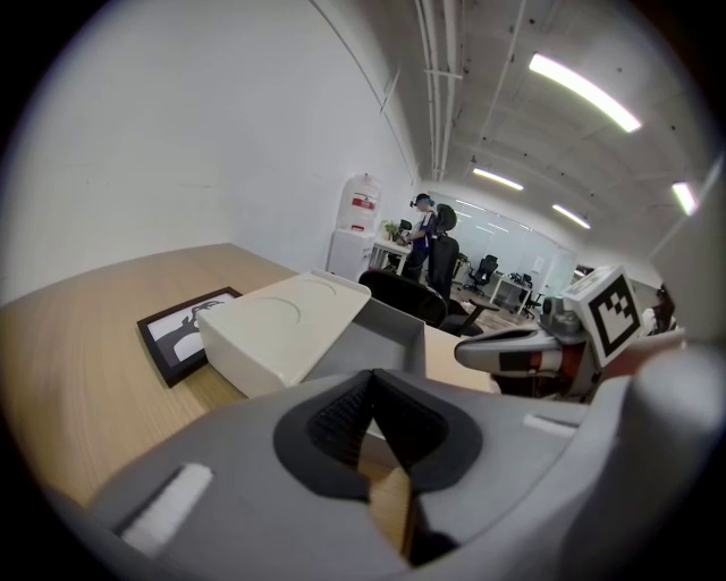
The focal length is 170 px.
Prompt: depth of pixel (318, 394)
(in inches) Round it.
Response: 3 inches

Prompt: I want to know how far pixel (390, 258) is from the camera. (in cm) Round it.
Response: 325 centimetres

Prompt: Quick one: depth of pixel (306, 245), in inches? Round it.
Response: 45 inches

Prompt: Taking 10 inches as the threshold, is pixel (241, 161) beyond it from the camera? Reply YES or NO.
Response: YES

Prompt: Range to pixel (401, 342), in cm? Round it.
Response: 32 centimetres

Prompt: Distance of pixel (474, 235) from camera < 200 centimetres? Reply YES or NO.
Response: NO

